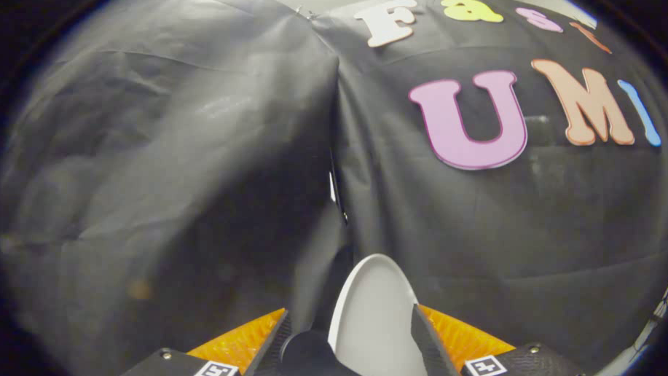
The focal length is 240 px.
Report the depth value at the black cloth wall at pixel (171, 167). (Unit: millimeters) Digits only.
272
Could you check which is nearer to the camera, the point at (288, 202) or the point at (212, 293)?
point at (212, 293)
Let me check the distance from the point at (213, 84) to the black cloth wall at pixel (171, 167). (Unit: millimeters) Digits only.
219
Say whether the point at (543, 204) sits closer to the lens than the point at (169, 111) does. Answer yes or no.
No
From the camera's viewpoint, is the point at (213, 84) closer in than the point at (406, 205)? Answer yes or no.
Yes
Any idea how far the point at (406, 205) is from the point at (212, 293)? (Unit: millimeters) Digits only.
535
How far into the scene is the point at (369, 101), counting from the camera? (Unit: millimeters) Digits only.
724
